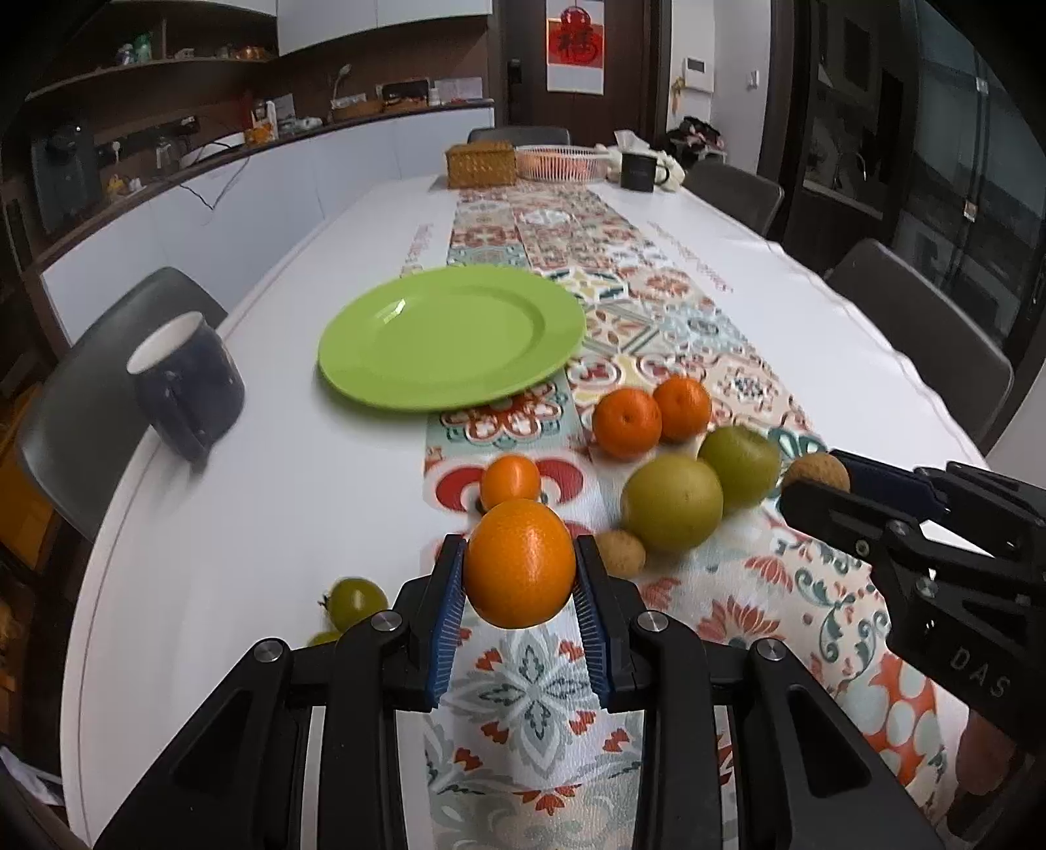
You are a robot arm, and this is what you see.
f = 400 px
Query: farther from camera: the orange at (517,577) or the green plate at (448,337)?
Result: the green plate
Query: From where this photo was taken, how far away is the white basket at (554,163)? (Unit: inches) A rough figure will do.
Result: roughly 31 inches
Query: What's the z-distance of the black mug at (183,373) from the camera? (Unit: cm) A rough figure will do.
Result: roughly 21 centimetres
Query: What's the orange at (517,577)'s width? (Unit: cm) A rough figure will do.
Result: roughly 3 centimetres
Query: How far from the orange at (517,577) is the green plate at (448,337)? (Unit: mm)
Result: roughly 262 millimetres
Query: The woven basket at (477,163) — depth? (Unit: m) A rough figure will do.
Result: roughly 0.74 metres
